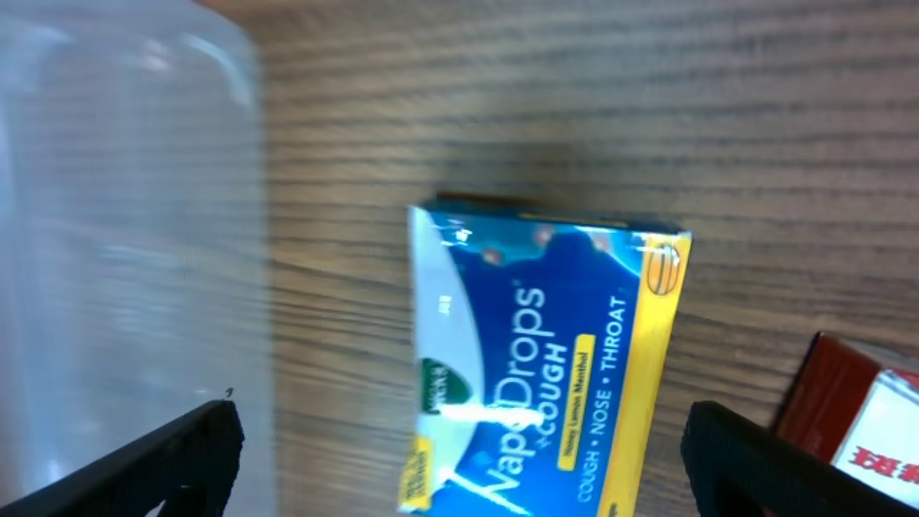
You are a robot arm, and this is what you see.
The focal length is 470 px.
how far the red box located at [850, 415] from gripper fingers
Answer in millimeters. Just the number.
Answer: 125
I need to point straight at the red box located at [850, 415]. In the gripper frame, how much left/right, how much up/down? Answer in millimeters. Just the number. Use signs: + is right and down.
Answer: 117, 29
